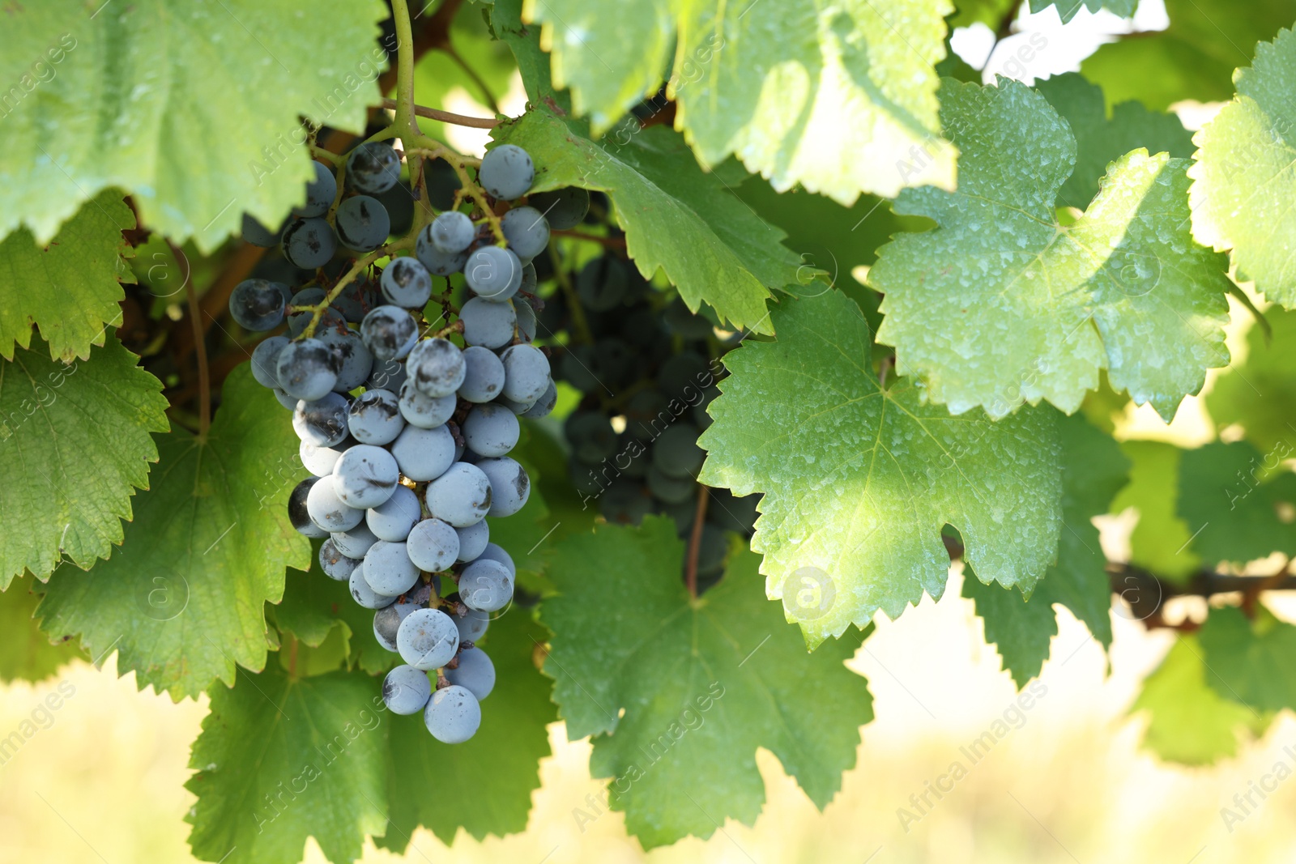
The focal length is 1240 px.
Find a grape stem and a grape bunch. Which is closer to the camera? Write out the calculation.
Grape stem: pixel (198, 347), depth: about 40.6 cm
Grape bunch: pixel (411, 412), depth: about 32.7 cm
Depths: 32.7 < 40.6
Closer: grape bunch
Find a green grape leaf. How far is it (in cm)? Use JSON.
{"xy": [872, 475], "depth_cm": 37.1}
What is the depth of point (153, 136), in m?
0.291
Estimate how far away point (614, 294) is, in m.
0.518
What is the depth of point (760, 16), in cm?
29.8
